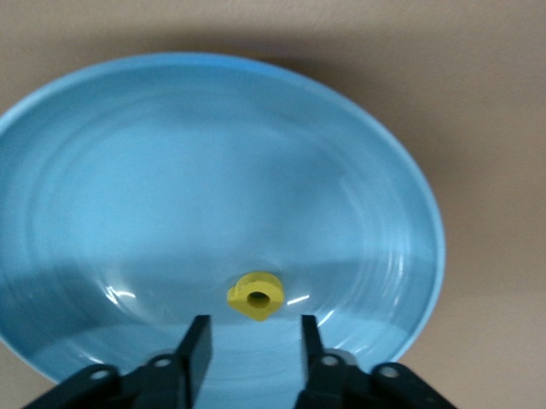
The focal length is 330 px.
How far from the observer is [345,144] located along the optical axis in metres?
0.125

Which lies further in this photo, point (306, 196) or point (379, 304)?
point (379, 304)

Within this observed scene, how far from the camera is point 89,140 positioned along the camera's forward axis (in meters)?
0.124

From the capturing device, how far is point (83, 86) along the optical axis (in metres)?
0.100

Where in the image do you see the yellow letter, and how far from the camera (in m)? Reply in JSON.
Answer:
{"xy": [254, 296], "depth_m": 0.163}

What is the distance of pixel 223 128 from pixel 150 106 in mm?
27

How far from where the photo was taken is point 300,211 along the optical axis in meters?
0.146

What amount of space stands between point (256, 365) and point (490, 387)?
17.1 cm

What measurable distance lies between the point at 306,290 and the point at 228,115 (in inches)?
3.72

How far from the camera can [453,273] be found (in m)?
0.176

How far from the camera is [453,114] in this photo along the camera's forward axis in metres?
0.133

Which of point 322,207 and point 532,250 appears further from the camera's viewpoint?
point 532,250

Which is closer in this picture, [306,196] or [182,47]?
[182,47]

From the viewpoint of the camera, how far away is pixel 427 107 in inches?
5.15

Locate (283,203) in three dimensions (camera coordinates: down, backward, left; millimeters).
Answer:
(-2, -143, -3)

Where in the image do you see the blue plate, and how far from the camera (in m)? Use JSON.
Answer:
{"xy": [102, 153], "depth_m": 0.128}

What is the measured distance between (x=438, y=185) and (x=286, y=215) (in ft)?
0.231

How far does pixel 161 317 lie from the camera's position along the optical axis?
171 millimetres

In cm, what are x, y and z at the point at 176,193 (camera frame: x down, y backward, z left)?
(-0.6, -14.0, 4.2)
